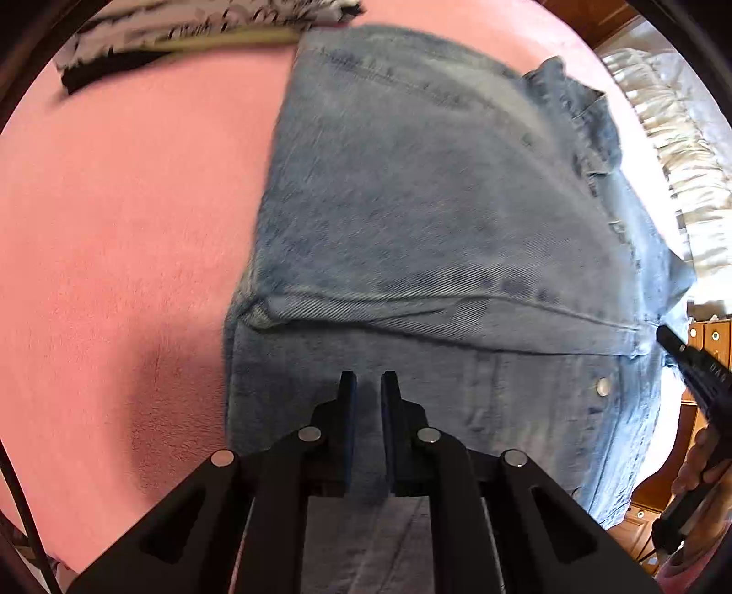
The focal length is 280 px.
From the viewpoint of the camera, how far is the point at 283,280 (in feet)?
0.304

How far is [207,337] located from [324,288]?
0.155 feet

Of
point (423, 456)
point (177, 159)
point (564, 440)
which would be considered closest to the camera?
point (423, 456)

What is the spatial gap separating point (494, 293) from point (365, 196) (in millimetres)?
75

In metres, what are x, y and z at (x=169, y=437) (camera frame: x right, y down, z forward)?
(-0.074, 0.049, 0.080)

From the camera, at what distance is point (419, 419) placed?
0.259 feet

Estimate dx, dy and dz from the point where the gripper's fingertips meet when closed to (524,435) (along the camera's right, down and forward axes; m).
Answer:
(0.091, 0.037, 0.000)

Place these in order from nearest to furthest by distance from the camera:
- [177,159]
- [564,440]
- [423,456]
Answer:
1. [423,456]
2. [177,159]
3. [564,440]

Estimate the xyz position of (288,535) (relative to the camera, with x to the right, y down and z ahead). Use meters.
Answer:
(-0.014, 0.042, 0.038)

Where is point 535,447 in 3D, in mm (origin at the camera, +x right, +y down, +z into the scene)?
(102, 83, 133)

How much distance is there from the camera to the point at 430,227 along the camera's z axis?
0.400ft

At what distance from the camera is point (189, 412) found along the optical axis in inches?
3.36

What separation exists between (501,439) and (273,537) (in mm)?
129

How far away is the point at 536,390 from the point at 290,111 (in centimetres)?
19.7

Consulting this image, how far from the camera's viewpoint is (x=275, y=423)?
0.309ft

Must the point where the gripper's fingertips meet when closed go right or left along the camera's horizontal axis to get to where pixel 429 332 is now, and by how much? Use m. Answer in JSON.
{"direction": "right", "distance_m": 0.028}

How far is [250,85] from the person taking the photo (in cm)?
10.0

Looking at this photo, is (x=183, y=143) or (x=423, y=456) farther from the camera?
(x=183, y=143)

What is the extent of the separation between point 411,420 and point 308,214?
0.276ft

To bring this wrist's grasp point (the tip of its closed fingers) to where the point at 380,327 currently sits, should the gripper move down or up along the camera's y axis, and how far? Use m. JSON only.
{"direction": "up", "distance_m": 0.028}

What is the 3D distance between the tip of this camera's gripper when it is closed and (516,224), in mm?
117

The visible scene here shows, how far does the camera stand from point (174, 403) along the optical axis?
0.084 meters

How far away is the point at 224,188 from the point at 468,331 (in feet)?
0.395

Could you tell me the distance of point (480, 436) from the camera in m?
0.123

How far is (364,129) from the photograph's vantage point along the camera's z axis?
0.117 m

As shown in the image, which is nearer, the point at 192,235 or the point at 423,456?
the point at 423,456
